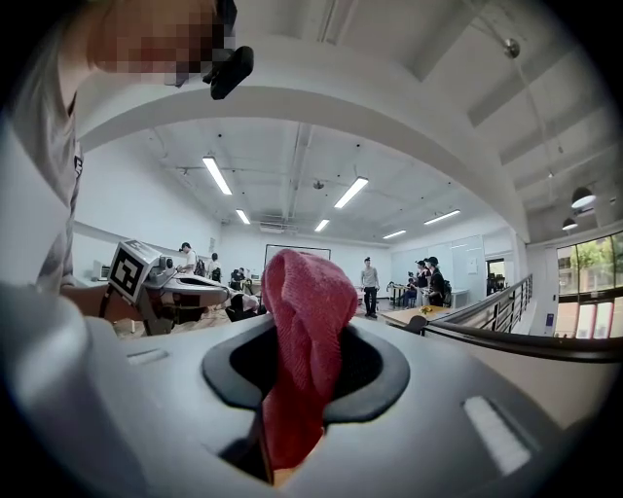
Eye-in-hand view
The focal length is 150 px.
For this image, determine the depth of the point at (254, 275). In m, please. 5.7 m.
For this image, determine the depth of the point at (203, 237). In m, please. 4.6 m.
For this image, determine the depth of the point at (318, 139). In m, please. 2.4 m.
For this image, determine the depth of the point at (310, 238). In m, please. 6.1 m.
For this image, determine the depth of the point at (311, 153). In m, please. 2.8 m.
